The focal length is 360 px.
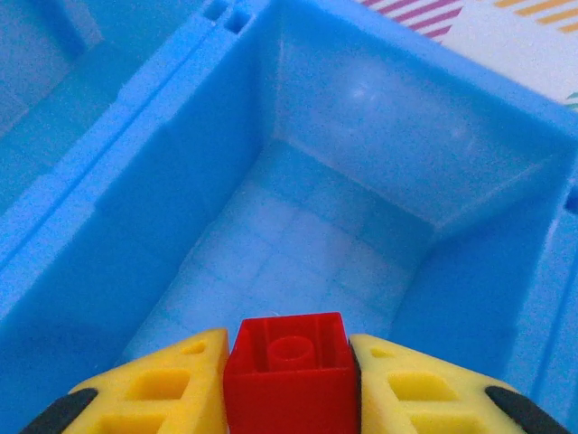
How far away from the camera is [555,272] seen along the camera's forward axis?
0.378ft

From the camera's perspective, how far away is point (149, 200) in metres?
0.140

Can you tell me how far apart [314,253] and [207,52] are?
0.432ft

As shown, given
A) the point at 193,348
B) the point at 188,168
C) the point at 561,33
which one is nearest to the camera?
the point at 193,348

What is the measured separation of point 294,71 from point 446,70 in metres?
0.074

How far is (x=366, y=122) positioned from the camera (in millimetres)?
180

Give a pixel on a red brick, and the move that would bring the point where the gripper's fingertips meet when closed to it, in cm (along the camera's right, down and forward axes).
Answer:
(289,366), offset (0.0, -0.3, -1.5)

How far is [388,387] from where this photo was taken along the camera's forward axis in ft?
0.207

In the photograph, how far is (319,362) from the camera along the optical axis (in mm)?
82

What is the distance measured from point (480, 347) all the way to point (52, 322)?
14.9cm

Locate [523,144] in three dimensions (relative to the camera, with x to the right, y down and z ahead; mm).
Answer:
(95, -29, 140)

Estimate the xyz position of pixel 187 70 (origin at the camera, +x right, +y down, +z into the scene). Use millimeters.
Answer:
(-36, -54, 129)

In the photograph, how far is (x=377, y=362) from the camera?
0.072 meters

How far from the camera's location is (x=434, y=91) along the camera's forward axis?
14.4 cm

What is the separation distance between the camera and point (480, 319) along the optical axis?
131mm

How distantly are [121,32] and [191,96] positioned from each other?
0.510 feet

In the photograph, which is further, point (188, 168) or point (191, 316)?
point (191, 316)

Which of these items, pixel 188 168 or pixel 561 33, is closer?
pixel 188 168
